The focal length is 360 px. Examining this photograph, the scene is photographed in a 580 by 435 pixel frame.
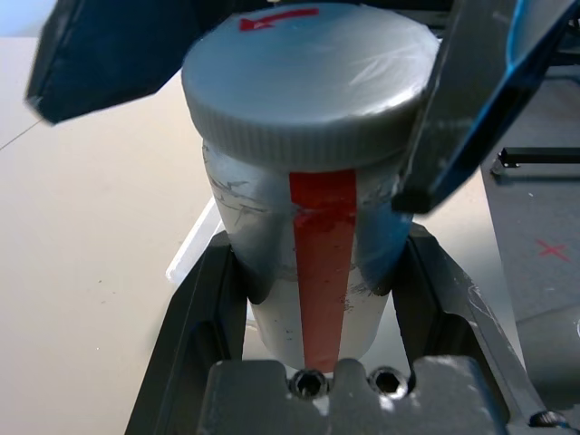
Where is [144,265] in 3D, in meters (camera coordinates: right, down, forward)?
(-0.121, 0.038, 0.294)

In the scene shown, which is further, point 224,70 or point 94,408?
point 94,408

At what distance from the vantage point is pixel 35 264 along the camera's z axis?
0.297 m

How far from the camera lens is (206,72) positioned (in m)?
0.068

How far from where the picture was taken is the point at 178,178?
379 mm

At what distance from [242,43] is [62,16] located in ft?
0.133

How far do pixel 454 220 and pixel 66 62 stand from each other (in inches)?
12.36

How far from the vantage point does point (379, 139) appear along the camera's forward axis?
0.196 feet

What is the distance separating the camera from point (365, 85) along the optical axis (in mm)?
62

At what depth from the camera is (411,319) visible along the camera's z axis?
0.091 meters

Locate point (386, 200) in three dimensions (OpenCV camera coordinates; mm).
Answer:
(20, -4, 73)

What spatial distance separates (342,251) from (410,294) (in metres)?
0.027

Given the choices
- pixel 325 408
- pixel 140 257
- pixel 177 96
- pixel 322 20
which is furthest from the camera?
pixel 177 96

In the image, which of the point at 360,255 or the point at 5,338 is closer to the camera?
the point at 360,255

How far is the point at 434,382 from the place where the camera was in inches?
2.40

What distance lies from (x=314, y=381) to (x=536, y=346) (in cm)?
43.4

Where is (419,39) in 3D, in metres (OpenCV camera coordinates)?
(0.025, -0.036, 0.071)

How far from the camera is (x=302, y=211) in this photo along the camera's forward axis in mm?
71

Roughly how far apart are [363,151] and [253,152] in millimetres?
19

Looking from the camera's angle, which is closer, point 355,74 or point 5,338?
point 355,74

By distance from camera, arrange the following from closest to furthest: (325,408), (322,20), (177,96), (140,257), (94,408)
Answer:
(325,408), (322,20), (94,408), (140,257), (177,96)

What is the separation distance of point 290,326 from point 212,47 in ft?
0.247

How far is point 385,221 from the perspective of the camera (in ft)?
0.255
